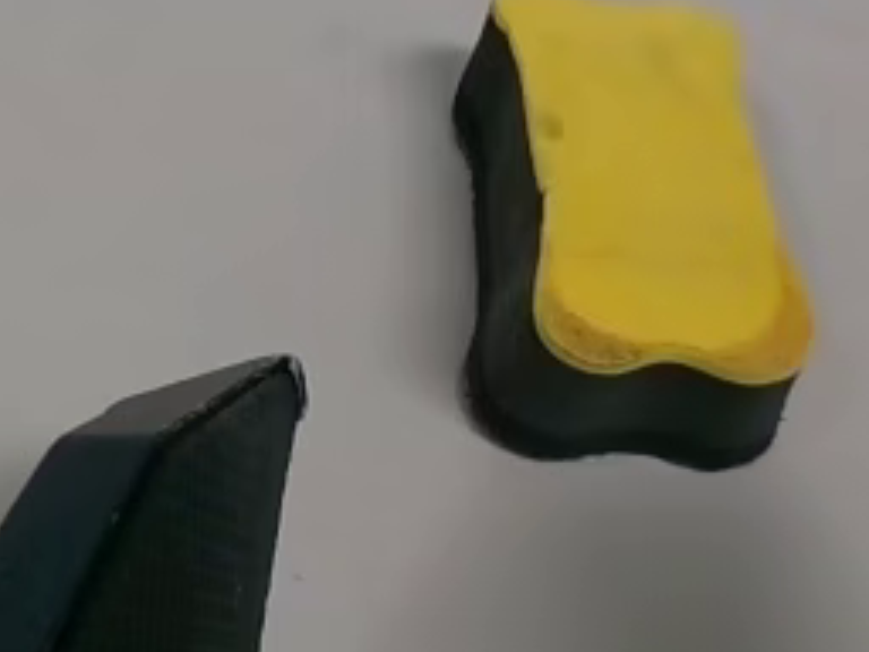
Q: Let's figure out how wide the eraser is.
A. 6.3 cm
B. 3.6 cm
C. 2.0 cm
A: B
